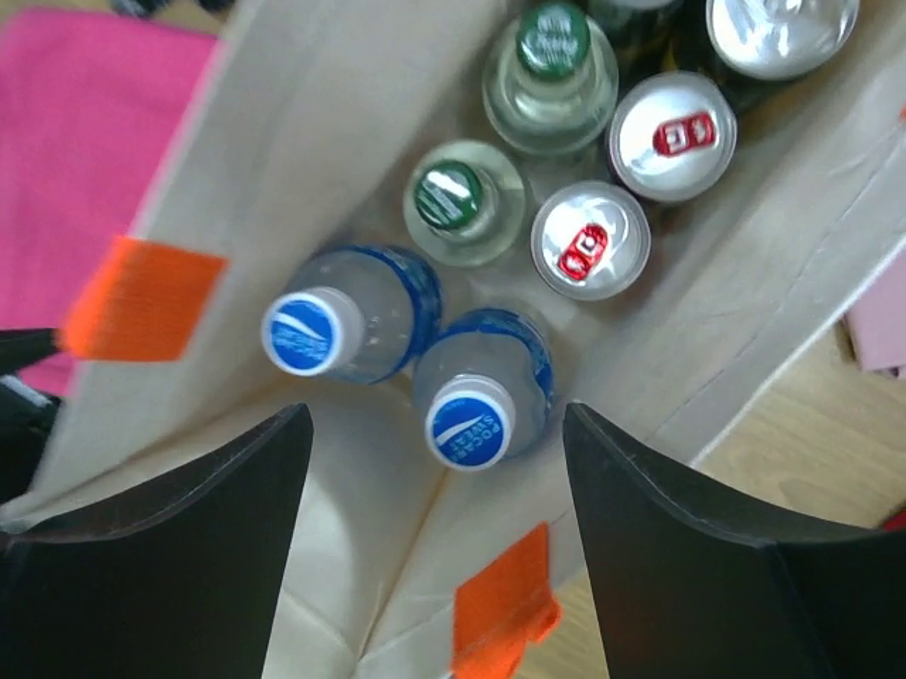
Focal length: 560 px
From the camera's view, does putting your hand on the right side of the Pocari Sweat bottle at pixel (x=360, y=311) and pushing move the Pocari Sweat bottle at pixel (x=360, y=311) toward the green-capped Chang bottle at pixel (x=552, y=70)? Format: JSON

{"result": "no"}

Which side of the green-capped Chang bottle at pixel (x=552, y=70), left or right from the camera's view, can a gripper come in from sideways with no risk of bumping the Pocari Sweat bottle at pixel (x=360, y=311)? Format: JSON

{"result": "right"}

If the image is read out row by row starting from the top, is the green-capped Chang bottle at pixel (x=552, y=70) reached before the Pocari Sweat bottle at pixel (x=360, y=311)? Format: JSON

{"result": "yes"}

